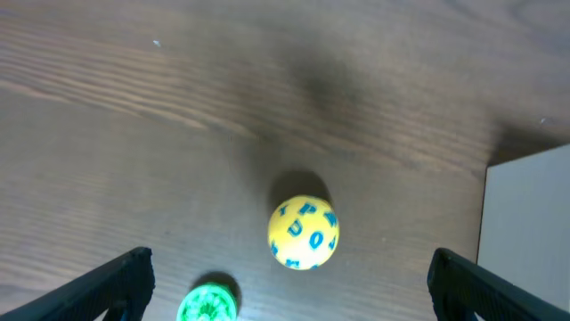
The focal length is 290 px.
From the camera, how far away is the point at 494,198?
0.988 feet

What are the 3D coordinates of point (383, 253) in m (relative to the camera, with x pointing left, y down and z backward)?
(-0.101, 0.097, -0.302)

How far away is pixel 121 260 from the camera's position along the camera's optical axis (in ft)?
0.27

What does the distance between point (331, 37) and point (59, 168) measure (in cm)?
34.2

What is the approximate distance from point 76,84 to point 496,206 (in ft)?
1.57

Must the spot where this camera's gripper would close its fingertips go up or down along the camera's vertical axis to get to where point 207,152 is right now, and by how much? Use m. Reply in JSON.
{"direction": "up", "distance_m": 0.043}

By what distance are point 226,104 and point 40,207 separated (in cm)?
21.8

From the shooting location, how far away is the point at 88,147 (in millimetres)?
310

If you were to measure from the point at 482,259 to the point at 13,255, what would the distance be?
470 mm

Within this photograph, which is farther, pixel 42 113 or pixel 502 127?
pixel 502 127

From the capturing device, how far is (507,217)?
0.28m

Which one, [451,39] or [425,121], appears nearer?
[425,121]

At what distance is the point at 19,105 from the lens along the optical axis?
31.7 cm

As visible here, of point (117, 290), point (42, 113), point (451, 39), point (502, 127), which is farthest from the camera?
point (451, 39)

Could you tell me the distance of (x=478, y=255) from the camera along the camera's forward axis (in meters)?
0.30

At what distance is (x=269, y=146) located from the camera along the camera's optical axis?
0.32 metres

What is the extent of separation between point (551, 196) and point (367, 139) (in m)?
0.17

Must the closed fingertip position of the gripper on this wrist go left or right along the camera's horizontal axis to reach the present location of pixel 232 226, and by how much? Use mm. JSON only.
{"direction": "left", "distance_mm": 56}

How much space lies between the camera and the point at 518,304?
61 millimetres

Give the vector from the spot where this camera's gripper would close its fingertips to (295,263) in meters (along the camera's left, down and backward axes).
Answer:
(-0.008, 0.053, -0.149)

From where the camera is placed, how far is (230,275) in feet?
0.95

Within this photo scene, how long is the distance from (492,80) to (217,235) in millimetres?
378

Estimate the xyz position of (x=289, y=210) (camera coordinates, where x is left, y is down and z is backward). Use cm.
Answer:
(-0.2, 4.3, -25.1)

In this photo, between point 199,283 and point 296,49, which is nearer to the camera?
point 199,283

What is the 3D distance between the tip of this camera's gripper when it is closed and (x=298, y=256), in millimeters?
153

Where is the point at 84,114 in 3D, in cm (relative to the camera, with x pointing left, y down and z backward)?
(22.6, -5.2, -31.9)

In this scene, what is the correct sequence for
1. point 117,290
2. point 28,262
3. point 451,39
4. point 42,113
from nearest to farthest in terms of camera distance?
point 117,290 < point 28,262 < point 42,113 < point 451,39
